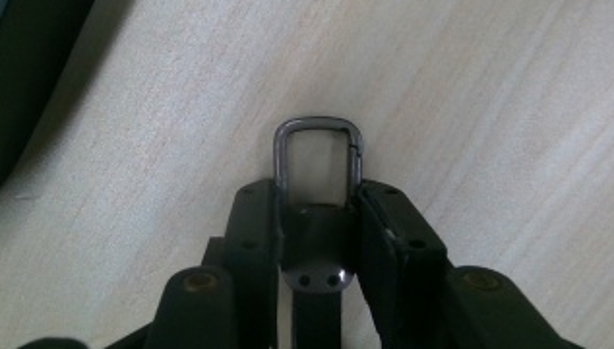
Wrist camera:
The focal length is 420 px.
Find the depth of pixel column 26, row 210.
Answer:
Roughly 10.3cm
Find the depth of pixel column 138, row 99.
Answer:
Roughly 10.1cm
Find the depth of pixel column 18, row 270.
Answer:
Roughly 10.6cm
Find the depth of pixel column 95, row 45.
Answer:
Roughly 9.8cm
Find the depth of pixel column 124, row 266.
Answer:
Roughly 10.9cm
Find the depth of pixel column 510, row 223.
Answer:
Roughly 11.6cm
